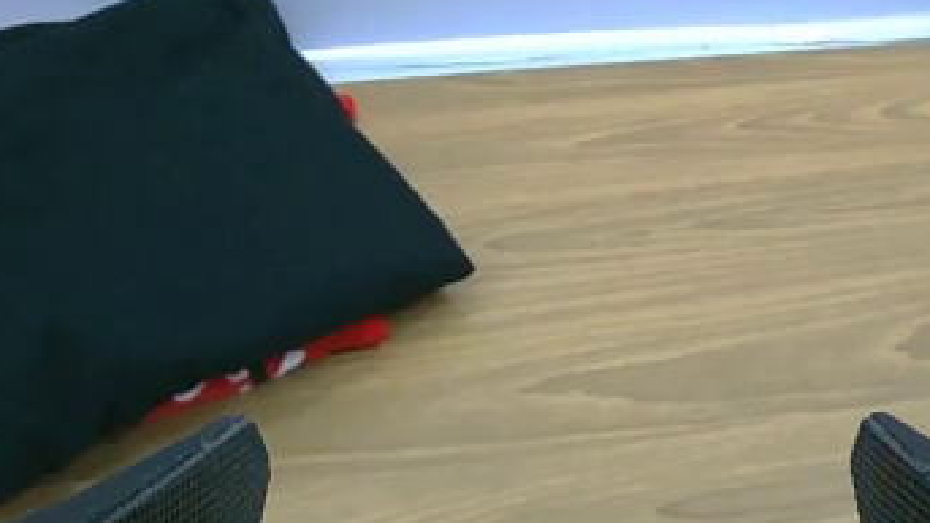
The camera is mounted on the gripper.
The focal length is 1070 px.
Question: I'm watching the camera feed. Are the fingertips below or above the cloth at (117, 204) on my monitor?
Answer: Below

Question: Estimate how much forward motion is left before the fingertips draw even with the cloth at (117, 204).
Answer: 26.7 centimeters

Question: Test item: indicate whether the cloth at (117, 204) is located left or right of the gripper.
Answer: Left

